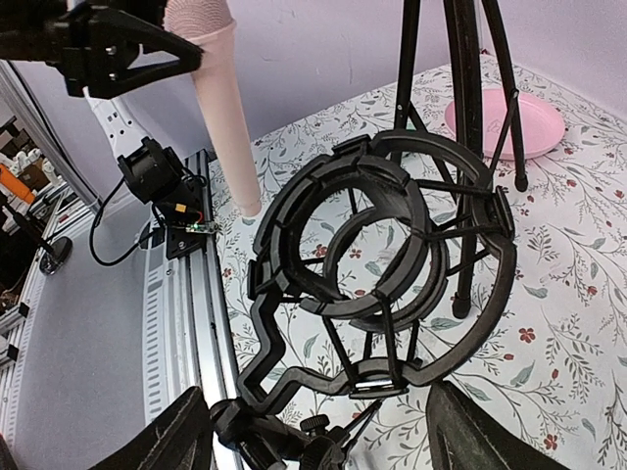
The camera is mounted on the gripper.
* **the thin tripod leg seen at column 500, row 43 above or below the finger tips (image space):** above
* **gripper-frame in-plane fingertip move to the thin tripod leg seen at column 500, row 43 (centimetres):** right by 15.5; up by 13.8
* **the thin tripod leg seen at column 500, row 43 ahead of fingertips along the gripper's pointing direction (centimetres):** 20.2
